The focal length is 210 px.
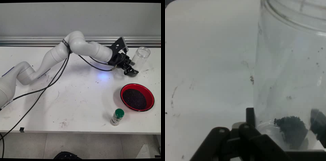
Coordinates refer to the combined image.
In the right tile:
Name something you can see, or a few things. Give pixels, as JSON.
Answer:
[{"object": "jar", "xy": [284, 117]}]

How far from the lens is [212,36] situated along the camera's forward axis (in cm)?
40.3

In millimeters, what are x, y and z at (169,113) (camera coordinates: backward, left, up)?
(-282, 102, -44)

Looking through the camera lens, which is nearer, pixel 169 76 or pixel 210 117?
pixel 210 117

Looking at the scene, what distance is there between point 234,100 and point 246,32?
0.170 metres

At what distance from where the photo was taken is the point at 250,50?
36.4cm

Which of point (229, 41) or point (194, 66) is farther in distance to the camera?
point (229, 41)

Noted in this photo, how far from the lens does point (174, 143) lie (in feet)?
0.820

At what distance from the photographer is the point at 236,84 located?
0.309m

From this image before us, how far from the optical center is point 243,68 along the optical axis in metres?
0.332

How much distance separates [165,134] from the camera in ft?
0.849

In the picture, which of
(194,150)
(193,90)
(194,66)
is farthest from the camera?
(194,66)

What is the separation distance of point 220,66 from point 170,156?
15.6 cm

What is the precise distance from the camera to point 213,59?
0.354 meters

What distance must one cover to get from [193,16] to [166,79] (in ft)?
0.626

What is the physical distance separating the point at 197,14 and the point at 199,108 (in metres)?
0.264

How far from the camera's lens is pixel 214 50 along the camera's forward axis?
371 millimetres

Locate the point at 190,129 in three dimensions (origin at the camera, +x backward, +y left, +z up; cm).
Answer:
(-26.1, 6.9, -6.2)
